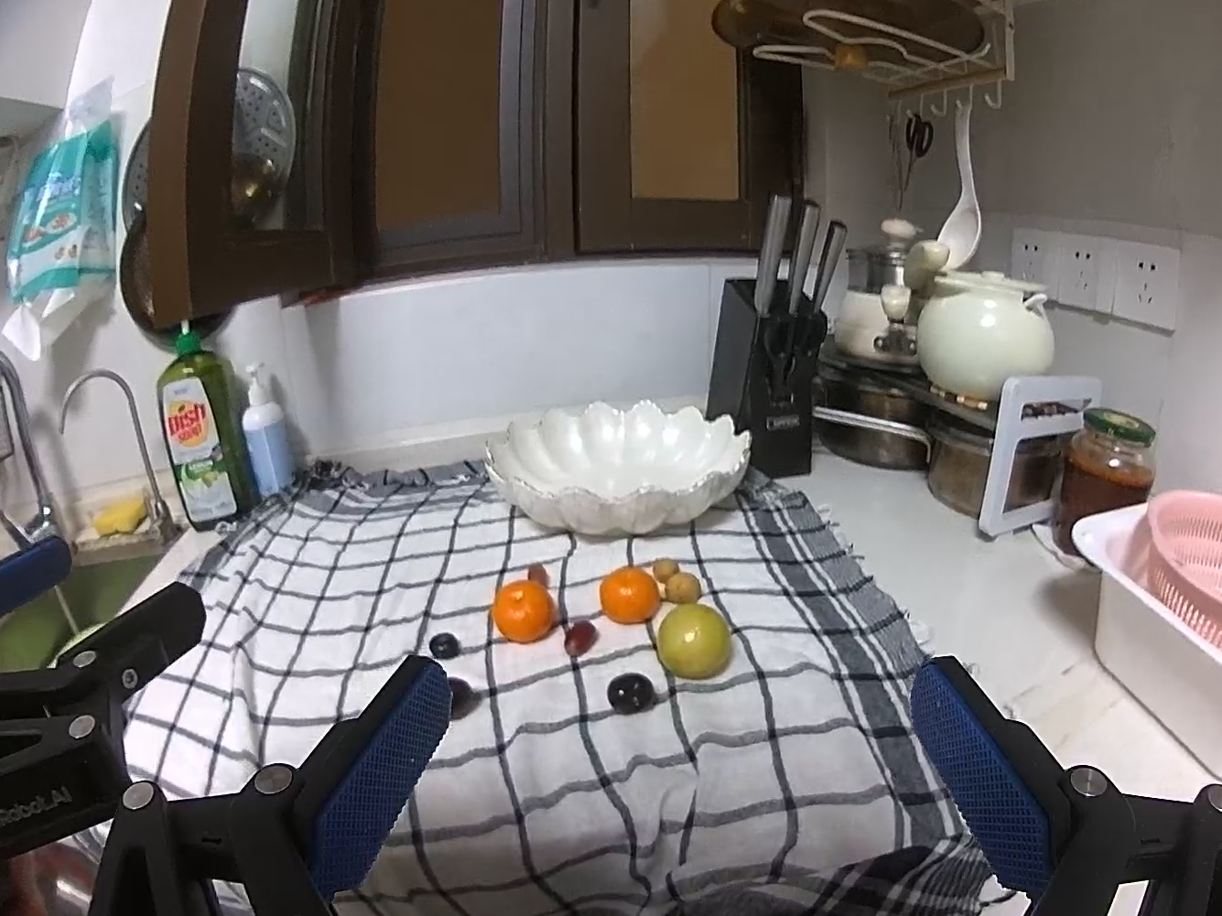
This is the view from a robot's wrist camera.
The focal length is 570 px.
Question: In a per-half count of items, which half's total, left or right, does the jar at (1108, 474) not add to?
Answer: left

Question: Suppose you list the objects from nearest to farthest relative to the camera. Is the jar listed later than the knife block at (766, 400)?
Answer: no

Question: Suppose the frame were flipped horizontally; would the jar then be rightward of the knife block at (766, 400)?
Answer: no

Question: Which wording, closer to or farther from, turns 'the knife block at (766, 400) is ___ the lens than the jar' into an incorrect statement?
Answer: closer to

